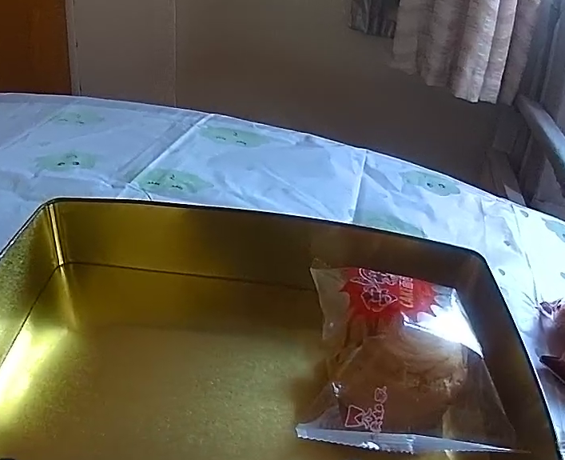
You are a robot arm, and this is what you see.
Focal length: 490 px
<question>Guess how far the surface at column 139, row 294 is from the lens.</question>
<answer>Approx. 11.5 inches</answer>
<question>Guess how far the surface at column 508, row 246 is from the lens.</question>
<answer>Approx. 16.5 inches</answer>
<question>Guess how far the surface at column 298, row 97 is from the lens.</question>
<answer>Approx. 56.7 inches</answer>
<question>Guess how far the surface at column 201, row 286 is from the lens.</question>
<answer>Approx. 12.0 inches</answer>
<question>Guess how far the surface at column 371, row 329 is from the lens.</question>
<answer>Approx. 8.9 inches</answer>
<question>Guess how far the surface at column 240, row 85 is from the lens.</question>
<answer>Approx. 58.2 inches</answer>
